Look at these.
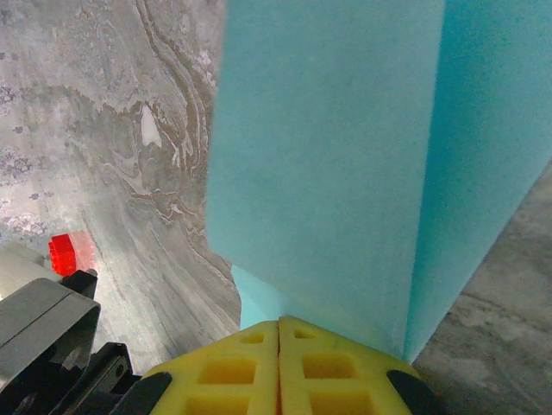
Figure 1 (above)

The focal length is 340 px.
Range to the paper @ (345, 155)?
Approx. 0.066 meters
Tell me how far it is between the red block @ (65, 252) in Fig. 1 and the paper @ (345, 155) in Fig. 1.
Approx. 0.452 meters
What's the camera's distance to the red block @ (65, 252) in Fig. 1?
Approx. 0.417 meters
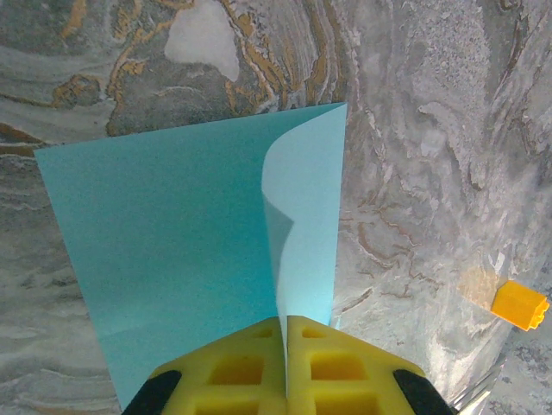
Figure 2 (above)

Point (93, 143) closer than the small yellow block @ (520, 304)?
Yes
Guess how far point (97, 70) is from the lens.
Approx. 0.075 meters
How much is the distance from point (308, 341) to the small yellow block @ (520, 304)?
Approx. 0.391 meters
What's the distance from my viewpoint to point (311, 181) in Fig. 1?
Approx. 0.075 meters
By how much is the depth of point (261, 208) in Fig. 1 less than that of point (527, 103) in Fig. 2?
0.149 meters
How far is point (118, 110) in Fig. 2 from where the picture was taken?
Approx. 0.081 meters
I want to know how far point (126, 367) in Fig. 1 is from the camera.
Approx. 0.178 meters
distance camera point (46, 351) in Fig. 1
Approx. 0.096 meters
